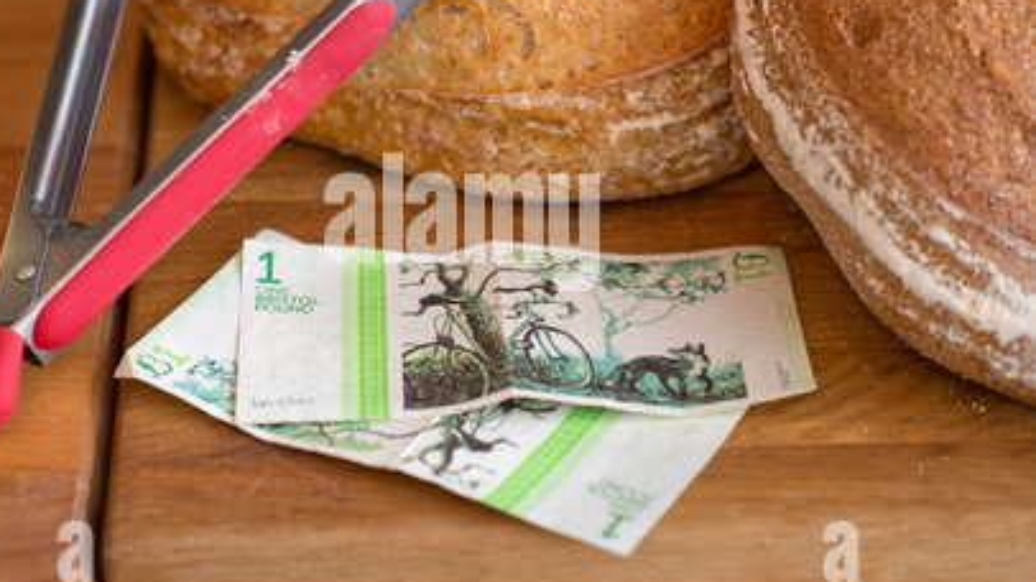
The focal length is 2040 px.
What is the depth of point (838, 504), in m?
0.447
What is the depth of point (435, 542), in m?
0.441
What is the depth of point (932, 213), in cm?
44.6
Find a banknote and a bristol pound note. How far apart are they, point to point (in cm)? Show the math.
Banknote: pixel (460, 450), depth ~ 45.8 cm
Bristol pound note: pixel (511, 333), depth ~ 48.5 cm
Gap in the image plane ~ 2.8 cm
Depth gap = 48.5 - 45.8 = 2.7 cm
Distance = sqrt(gap in the image plane**2 + depth gap**2) = sqrt(2.8**2 + 2.7**2) = 3.9 cm
